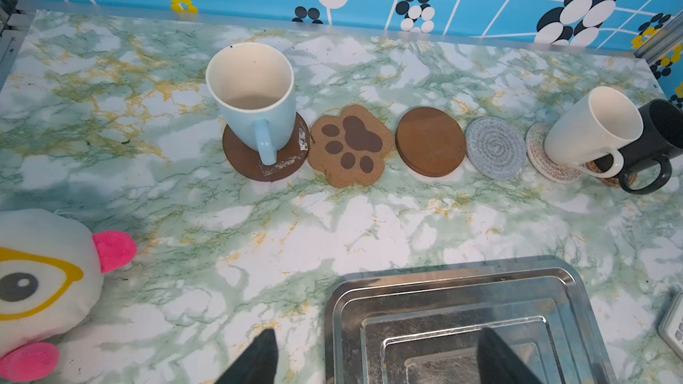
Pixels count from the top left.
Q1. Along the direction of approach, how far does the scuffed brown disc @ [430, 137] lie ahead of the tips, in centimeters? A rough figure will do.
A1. 35 cm

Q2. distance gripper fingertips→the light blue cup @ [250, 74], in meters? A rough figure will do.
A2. 0.32 m

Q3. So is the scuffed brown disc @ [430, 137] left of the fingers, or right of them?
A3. Right

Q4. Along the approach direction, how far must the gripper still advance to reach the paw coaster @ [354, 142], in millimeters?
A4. 332 mm

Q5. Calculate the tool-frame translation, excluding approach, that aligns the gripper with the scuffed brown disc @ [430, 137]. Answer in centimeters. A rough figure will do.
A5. Right 9 cm and down 5 cm

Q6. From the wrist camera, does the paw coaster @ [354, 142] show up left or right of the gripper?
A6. Left

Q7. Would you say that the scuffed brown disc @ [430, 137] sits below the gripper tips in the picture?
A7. No

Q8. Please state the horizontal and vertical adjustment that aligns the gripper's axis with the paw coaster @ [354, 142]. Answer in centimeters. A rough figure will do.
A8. Left 2 cm and down 5 cm

